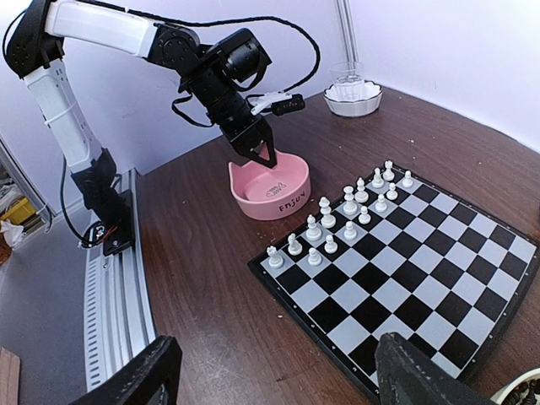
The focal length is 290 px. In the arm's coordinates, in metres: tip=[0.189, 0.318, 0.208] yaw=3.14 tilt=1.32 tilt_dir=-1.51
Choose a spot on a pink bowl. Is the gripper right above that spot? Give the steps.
Pink bowl: at (276, 202)
Spot straight below the gripper: below the picture
Offset right in the picture ≈ -0.036 m
Offset up in the picture ≈ 0.277 m
Picture right, in the arm's axes = (cos(yaw), sin(yaw)) = (cos(3.14), sin(3.14)) = (-1.000, 0.002)
Picture up, in the arm's axes = (-sin(yaw), cos(yaw)) = (-0.002, -1.000)
Move = offset right × picture right + offset up × picture up = -0.036 × (-1.000, 0.002) + 0.277 × (-0.002, -1.000) = (0.035, -0.277) m
Target = tip + move = (0.189, 0.318) + (0.035, -0.277) = (0.224, 0.041) m
Length of the move = √(0.035² + (-0.277)²) = 0.279 m
Lined up (within 0.02 m)? 0.279 ≥ 0.02, so no
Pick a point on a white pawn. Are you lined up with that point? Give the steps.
White pawn: at (349, 208)
Spot straight below the gripper: below the picture
Offset right in the picture ≈ 0.062 m
Offset up in the picture ≈ 0.251 m
Picture right, in the arm's axes = (cos(yaw), sin(yaw)) = (cos(3.14), sin(3.14)) = (-1.000, 0.002)
Picture up, in the arm's axes = (-sin(yaw), cos(yaw)) = (-0.002, -1.000)
Move = offset right × picture right + offset up × picture up = 0.062 × (-1.000, 0.002) + 0.251 × (-0.002, -1.000) = (-0.063, -0.251) m
Target = tip + move = (0.189, 0.318) + (-0.063, -0.251) = (0.126, 0.067) m
Length of the move = √((-0.063)² + (-0.251)²) = 0.259 m
Lined up (within 0.02 m)? 0.259 ≥ 0.02, so no
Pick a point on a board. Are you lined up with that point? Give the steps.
Board: at (437, 273)
Spot straight below the gripper: below the picture
Offset right in the picture ≈ 0.140 m
Offset up in the picture ≈ 0.127 m
Picture right, in the arm's axes = (cos(yaw), sin(yaw)) = (cos(3.14), sin(3.14)) = (-1.000, 0.002)
Picture up, in the arm's axes = (-sin(yaw), cos(yaw)) = (-0.002, -1.000)
Move = offset right × picture right + offset up × picture up = 0.140 × (-1.000, 0.002) + 0.127 × (-0.002, -1.000) = (-0.140, -0.127) m
Target = tip + move = (0.189, 0.318) + (-0.140, -0.127) = (0.049, 0.191) m
Length of the move = √((-0.140)² + (-0.127)²) = 0.189 m
Lined up (within 0.02 m)? 0.189 ≥ 0.02, so no
